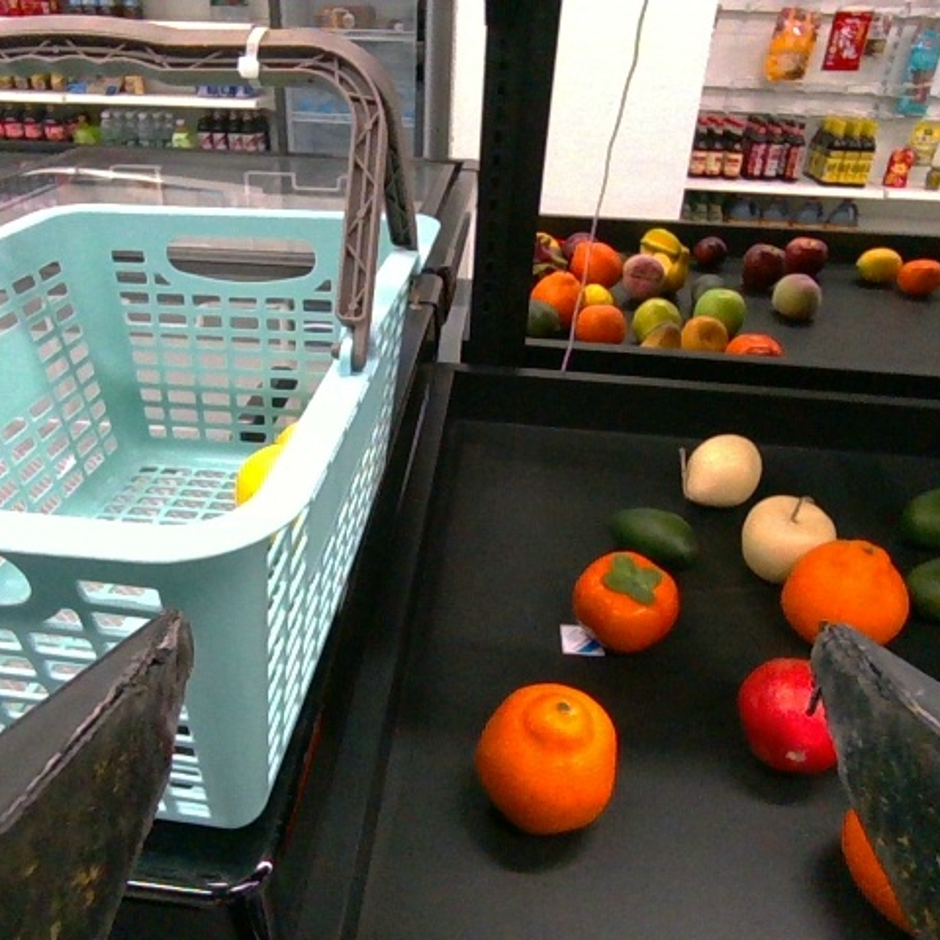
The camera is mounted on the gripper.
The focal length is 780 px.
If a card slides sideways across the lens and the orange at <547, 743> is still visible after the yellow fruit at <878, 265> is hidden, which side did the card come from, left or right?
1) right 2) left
1)
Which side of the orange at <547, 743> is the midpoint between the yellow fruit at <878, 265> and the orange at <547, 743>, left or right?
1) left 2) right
2)
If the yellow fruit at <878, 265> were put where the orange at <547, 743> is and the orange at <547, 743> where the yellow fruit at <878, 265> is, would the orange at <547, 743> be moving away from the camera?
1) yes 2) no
1)
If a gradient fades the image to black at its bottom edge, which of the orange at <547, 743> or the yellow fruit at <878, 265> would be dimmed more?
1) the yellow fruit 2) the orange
2)
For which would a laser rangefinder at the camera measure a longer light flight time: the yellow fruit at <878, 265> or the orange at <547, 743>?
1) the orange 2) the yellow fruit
2)
